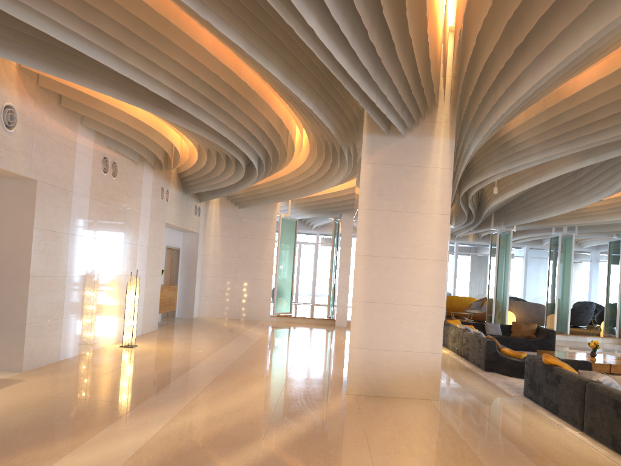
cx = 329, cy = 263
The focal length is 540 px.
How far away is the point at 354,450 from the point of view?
16.1 ft

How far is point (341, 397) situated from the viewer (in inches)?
276

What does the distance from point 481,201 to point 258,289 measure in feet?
23.9

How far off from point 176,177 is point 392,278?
836 cm

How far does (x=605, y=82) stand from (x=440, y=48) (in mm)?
2105

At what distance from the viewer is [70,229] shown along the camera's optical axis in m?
8.29

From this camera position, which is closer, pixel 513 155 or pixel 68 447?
pixel 68 447

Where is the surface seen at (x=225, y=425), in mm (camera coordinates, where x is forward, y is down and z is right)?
(5416, 1626, -1040)

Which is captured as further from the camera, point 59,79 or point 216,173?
point 216,173

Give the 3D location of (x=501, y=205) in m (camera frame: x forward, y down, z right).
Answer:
(14.51, -1.57, 4.64)

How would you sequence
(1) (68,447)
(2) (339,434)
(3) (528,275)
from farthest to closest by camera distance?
(3) (528,275), (2) (339,434), (1) (68,447)

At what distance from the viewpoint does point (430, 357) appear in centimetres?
723

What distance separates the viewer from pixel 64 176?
26.3 feet

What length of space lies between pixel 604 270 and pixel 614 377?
1529 cm

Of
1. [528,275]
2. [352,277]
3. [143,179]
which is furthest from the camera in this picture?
[528,275]

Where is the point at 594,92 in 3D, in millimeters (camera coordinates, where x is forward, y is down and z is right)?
(6194, -1974, 3058)

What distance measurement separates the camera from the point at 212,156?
12051 millimetres

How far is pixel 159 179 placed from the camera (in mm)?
12376

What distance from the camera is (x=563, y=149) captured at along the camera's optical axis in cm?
744

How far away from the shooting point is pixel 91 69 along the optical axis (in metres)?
5.97

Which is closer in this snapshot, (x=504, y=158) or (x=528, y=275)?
(x=504, y=158)

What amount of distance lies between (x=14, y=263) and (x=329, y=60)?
16.9 ft

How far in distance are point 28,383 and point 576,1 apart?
7.04 meters
